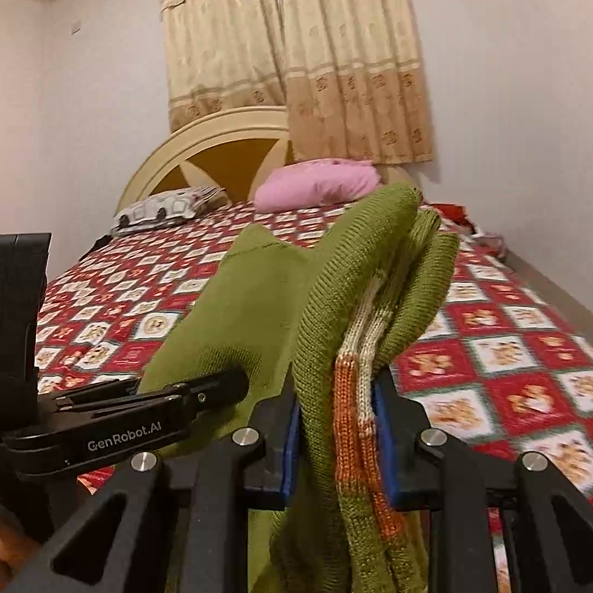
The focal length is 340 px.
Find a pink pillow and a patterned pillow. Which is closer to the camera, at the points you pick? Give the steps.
Pink pillow: pixel (318, 182), depth: about 135.6 cm
Patterned pillow: pixel (165, 209), depth: about 151.2 cm
Depths: 135.6 < 151.2
Answer: pink pillow
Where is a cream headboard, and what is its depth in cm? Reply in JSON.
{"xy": [232, 150], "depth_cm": 174.0}
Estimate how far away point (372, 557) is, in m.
0.073
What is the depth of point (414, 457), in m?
0.073
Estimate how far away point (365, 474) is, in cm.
8.3
